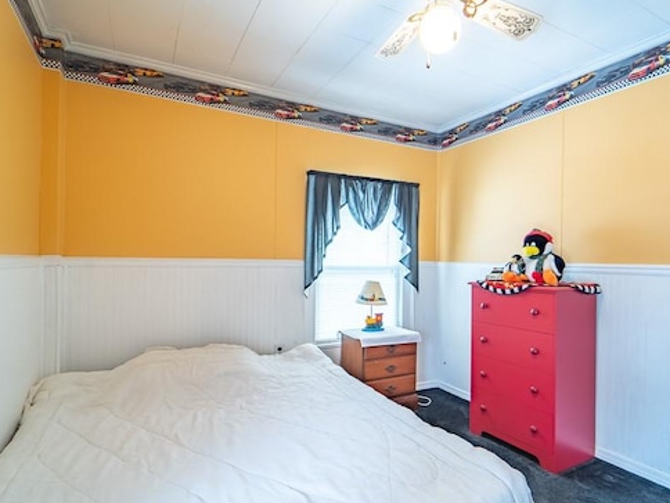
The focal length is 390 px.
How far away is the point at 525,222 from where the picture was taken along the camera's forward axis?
2.97 m

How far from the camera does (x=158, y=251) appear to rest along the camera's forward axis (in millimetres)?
2865

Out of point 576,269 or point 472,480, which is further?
point 576,269

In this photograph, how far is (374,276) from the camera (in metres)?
3.63

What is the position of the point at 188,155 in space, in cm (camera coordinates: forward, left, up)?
(297, 105, 69)

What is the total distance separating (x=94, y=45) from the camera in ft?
8.65

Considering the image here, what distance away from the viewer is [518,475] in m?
1.30

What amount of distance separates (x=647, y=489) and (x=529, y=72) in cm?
273

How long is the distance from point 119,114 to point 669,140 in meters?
3.48

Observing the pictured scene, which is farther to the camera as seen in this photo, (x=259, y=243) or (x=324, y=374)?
(x=259, y=243)

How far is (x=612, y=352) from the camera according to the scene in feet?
7.63

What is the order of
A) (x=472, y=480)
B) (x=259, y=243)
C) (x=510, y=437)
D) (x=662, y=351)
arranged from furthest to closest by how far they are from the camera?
(x=259, y=243) > (x=510, y=437) > (x=662, y=351) > (x=472, y=480)

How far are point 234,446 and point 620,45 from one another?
303cm

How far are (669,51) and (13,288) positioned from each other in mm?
3711

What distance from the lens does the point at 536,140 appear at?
9.52 ft

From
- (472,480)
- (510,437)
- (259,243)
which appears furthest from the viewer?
(259,243)

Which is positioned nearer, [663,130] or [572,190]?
[663,130]

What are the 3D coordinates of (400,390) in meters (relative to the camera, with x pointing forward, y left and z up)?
(3.13, -0.56, -1.16)

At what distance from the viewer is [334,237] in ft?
11.1

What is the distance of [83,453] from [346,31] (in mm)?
2418

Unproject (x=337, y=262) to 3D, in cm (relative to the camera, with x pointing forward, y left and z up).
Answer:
(348, -4, -11)

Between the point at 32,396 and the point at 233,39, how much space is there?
2305 mm

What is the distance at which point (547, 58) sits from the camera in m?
2.45
